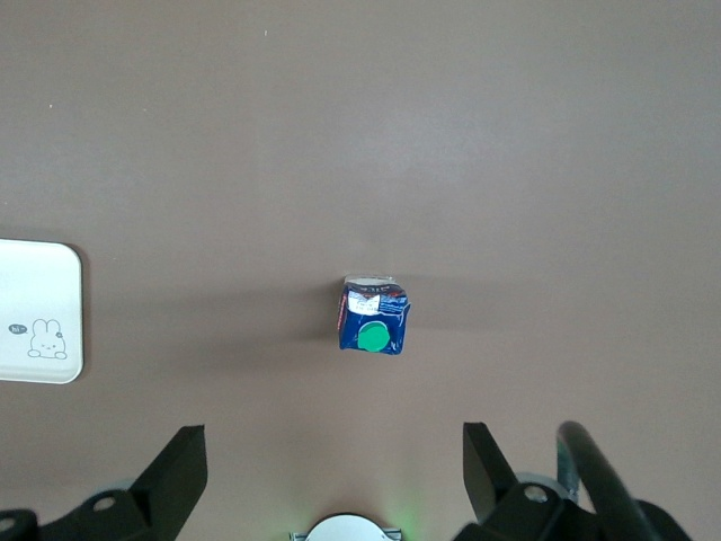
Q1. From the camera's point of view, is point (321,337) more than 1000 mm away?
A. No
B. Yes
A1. A.

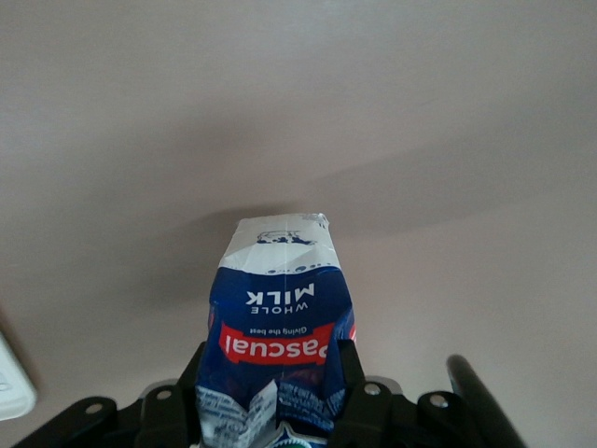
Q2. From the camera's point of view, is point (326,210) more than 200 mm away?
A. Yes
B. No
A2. A.

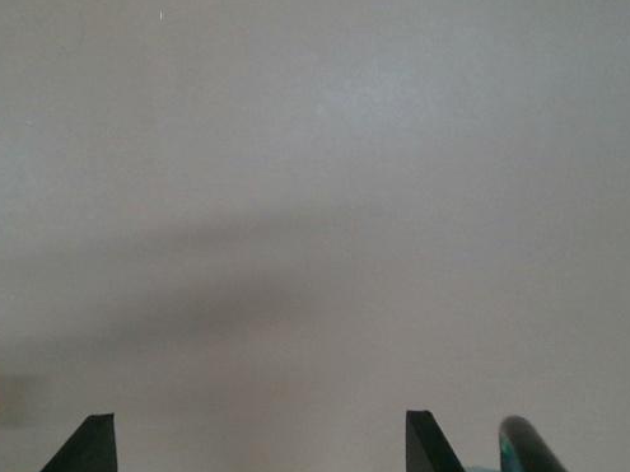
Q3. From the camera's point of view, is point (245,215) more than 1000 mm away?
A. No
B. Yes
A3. A.

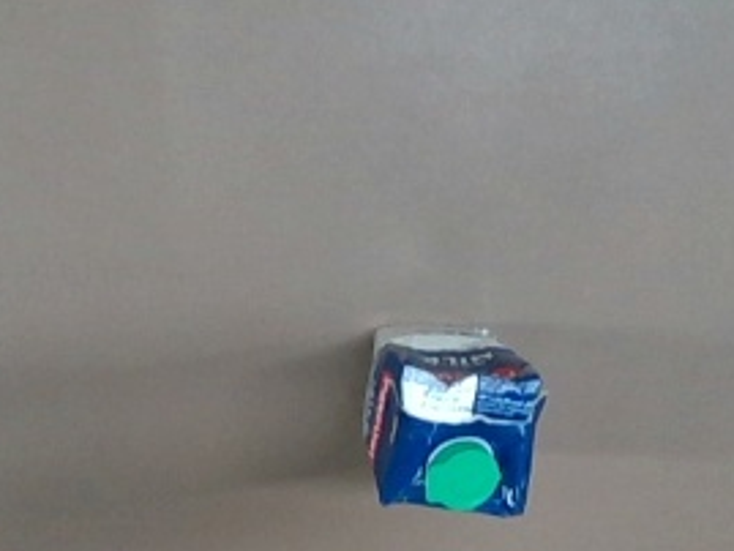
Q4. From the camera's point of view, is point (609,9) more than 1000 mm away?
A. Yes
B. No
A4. B.

